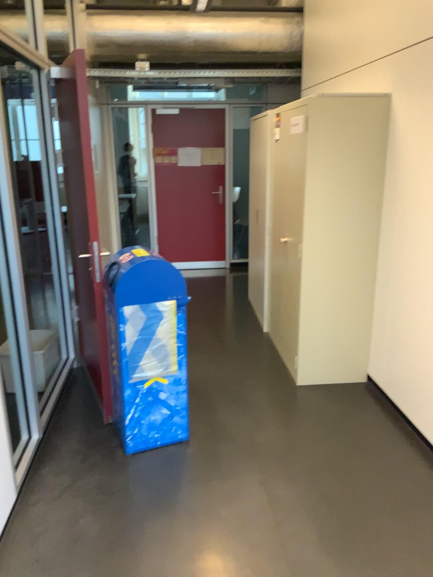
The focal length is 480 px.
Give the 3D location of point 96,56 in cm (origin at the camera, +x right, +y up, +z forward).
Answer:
(-119, 227, 483)

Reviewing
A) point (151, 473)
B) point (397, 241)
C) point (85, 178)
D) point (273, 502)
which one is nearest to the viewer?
point (273, 502)

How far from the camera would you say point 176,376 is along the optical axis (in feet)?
8.64

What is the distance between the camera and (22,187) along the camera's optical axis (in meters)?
3.31

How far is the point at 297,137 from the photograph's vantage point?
124 inches

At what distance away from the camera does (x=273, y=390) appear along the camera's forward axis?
3.32m

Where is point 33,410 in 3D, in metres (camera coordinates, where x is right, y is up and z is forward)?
(-0.98, -0.69, 2.60)

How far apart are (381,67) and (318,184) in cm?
81

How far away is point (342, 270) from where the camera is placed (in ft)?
10.5

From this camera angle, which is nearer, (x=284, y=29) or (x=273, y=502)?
(x=273, y=502)

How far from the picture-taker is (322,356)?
3355 mm

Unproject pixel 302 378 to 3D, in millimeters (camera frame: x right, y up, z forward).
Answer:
(607, -677, 3373)

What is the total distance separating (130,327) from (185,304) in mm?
1094

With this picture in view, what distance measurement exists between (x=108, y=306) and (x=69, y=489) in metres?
0.93

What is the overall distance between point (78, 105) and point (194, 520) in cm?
213

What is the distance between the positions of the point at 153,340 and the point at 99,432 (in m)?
0.74

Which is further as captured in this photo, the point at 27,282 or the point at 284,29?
the point at 284,29

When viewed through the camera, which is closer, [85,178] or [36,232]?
[85,178]

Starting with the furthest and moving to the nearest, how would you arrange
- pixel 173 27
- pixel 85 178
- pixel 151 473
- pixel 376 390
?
1. pixel 173 27
2. pixel 376 390
3. pixel 85 178
4. pixel 151 473

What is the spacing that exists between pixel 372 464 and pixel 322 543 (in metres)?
0.64

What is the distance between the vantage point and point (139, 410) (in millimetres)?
2623

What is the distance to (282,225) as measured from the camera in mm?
3602

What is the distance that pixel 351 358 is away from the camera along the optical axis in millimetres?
3395
